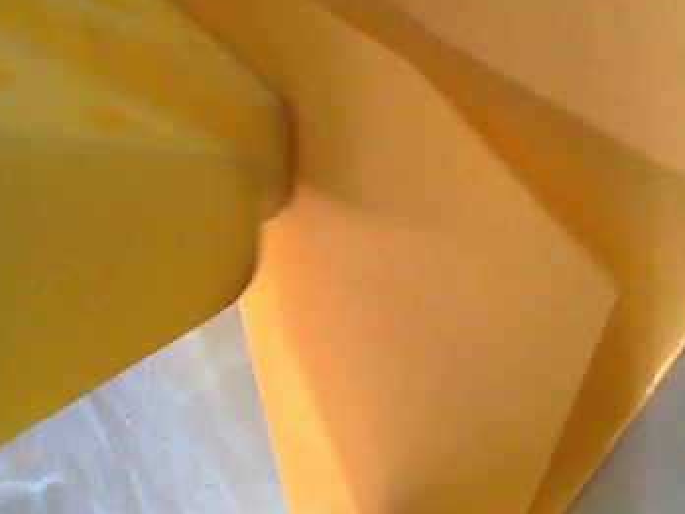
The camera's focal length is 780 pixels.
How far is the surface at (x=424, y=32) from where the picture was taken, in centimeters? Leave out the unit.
7.7
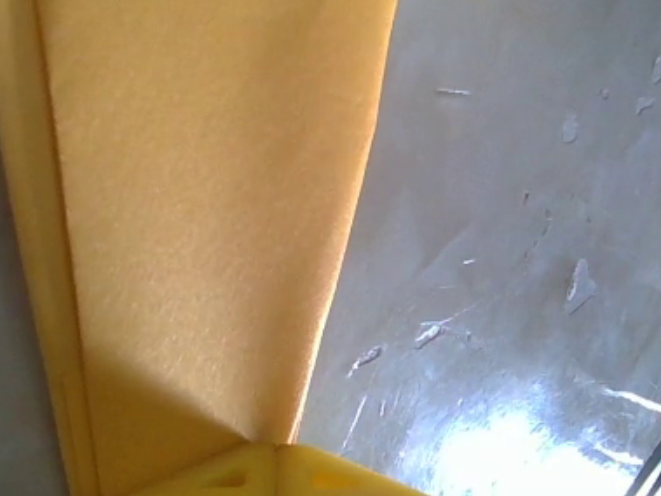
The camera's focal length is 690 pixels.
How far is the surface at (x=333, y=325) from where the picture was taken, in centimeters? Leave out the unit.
9.9
